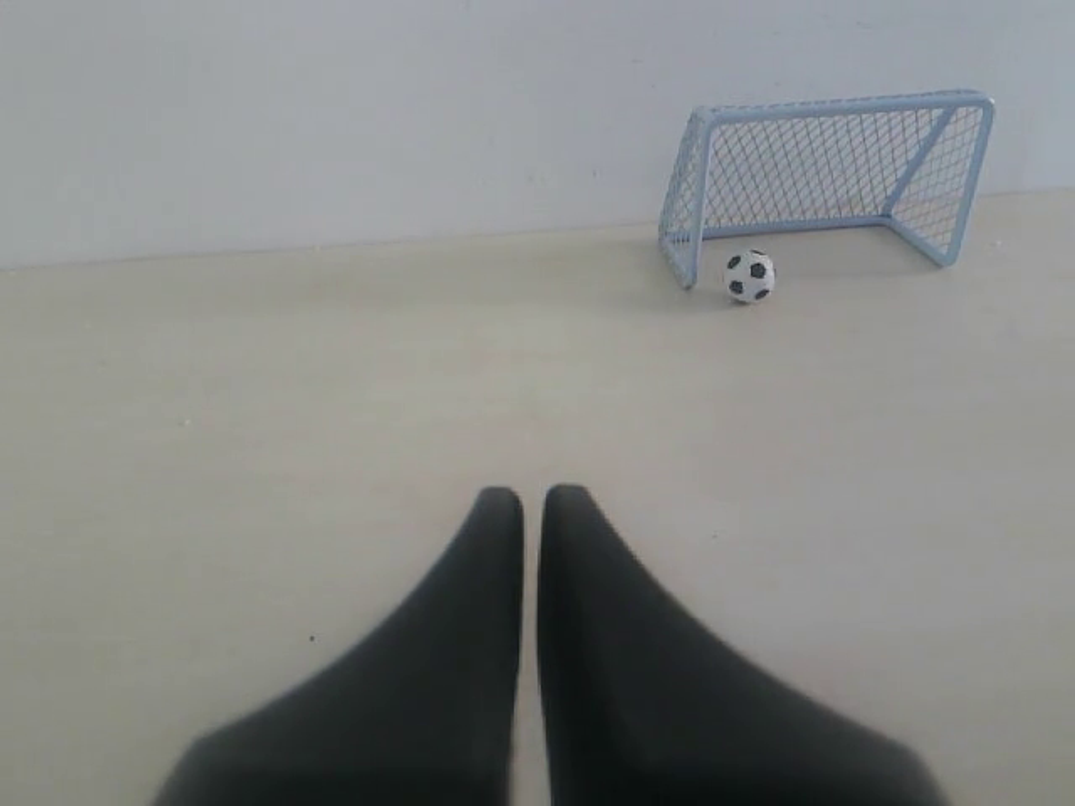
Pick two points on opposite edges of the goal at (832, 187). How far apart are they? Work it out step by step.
Physical size ~ 22.6 cm
Endpoints: (666, 199), (976, 178)
Size in pixels = sqrt((976 - 666)**2 + (199 - 178)**2) = 311 px
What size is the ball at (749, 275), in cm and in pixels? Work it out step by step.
Physical size ~ 3.6 cm
Endpoints: (741, 252), (758, 302)
Size in pixels = sqrt((758 - 741)**2 + (302 - 252)**2) = 53 px
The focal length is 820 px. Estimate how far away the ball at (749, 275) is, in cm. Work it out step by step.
Distance = focal length * physical size / size in pixels = 820 * 3.6 / 53 = 55.7 cm
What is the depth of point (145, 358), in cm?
55.9
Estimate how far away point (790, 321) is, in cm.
55.5
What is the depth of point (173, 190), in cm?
66.7
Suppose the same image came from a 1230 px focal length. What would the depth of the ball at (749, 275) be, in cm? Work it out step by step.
Distance = focal length * physical size / size in pixels = 1230 * 3.6 / 53 = 83.5 cm
